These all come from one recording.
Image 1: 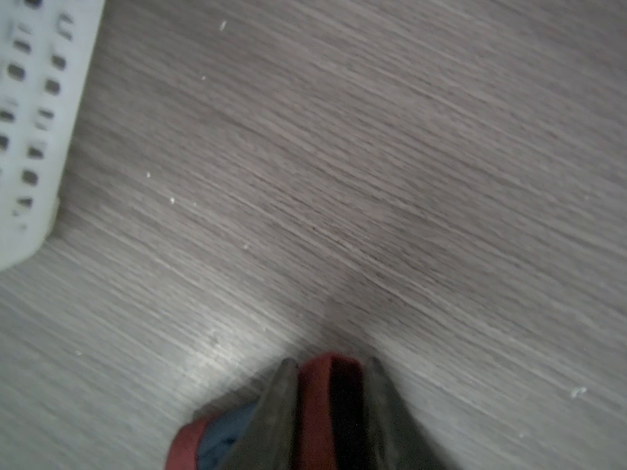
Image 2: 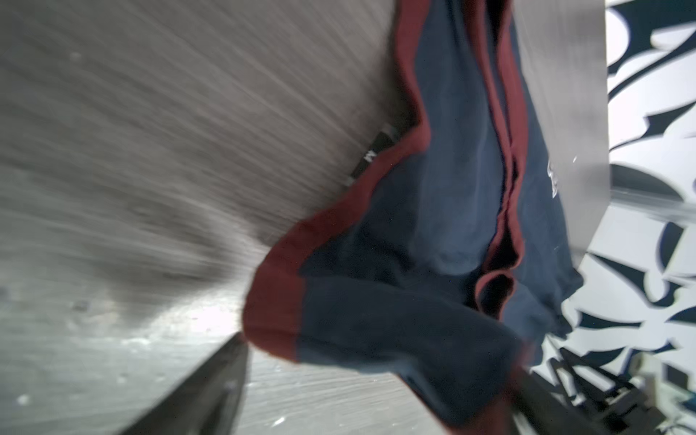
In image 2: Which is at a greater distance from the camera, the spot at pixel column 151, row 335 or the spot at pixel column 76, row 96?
the spot at pixel column 151, row 335

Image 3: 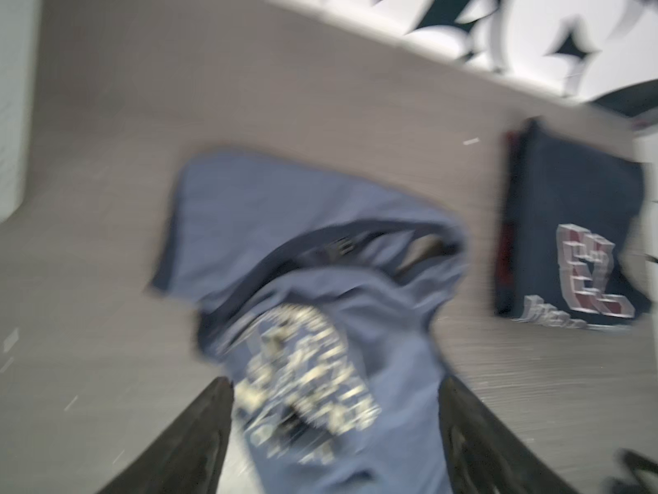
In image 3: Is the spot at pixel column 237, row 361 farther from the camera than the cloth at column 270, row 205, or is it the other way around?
the cloth at column 270, row 205

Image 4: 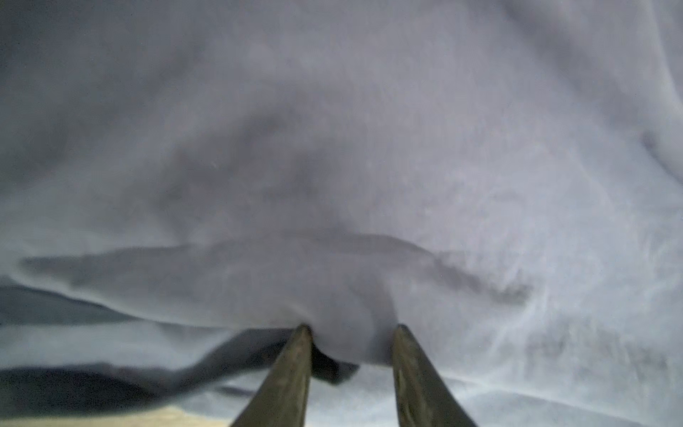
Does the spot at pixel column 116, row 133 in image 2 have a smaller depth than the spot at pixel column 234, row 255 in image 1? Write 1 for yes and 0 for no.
1

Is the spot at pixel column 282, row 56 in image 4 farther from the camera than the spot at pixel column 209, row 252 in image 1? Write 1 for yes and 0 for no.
0

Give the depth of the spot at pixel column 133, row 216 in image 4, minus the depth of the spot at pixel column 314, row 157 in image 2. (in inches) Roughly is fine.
-1 inch

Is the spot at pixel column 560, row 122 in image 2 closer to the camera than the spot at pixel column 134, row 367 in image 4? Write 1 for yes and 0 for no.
0

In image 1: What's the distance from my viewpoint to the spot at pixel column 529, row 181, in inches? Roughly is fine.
4 inches

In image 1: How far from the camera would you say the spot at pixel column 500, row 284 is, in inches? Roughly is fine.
4 inches

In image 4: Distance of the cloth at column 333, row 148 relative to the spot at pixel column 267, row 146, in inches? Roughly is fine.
1 inch

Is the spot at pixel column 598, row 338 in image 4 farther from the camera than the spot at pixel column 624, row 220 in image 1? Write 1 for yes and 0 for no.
1

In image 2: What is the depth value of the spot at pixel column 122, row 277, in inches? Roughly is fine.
3 inches

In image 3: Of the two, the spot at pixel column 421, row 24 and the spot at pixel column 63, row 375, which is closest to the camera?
the spot at pixel column 63, row 375

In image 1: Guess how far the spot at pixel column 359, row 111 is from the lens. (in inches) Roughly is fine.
4 inches

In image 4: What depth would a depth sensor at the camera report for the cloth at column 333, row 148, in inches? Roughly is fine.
4 inches

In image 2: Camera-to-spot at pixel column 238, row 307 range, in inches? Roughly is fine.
5 inches

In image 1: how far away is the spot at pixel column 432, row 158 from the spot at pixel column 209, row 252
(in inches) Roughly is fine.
4 inches

